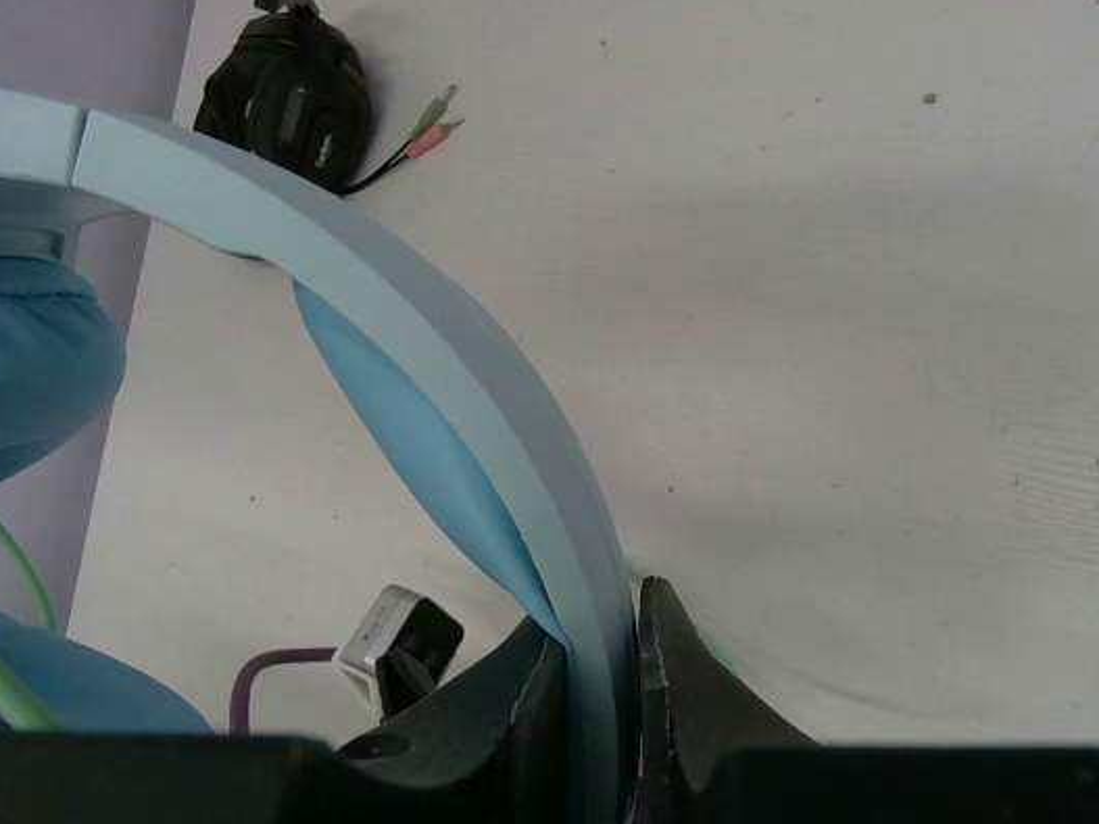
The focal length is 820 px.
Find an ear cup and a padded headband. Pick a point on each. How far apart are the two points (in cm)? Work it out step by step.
Ear cup: at (53, 351), depth ≈ 12.0 cm
Padded headband: at (489, 455), depth ≈ 10.1 cm
Offset in the image plane ≈ 7.1 cm
Depth offset = 12.0 - 10.1 = 1.9 cm
Straight-line distance = sqrt(offset in the image plane^2 + depth offset^2) = sqrt(7.1^2 + 1.9^2) = 7.3 cm
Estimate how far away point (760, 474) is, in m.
0.397
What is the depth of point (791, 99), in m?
0.408
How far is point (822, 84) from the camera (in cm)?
40.0
